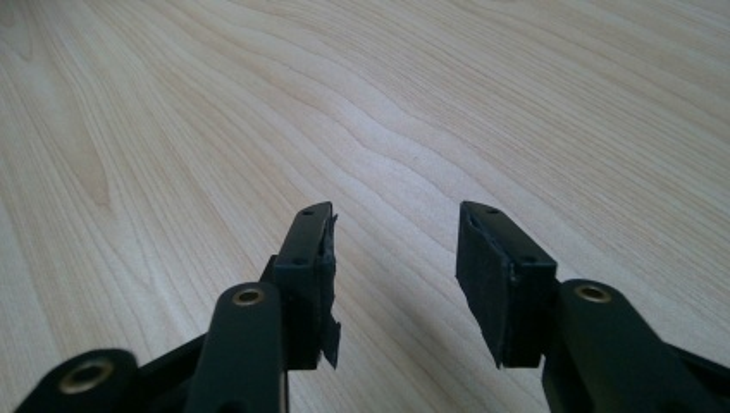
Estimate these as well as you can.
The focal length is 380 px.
Looking through the camera, the spot at column 515, row 47 is about 195 millimetres away.
From the lens, the spot at column 543, row 43 is about 194 millimetres away.
The camera sees the spot at column 47, row 303 at a depth of 151 millimetres.
Of the spot at column 333, row 382 and the spot at column 128, row 379, the camera is farther from the spot at column 333, row 382.
A straight line from the spot at column 515, row 47 to the spot at column 128, row 379 would be 211 millimetres long.
In this image, the depth of the spot at column 531, row 319 is roughly 71 millimetres.
The real-world distance between the spot at column 109, row 164 and the spot at column 47, row 303 is approximately 69 millimetres.
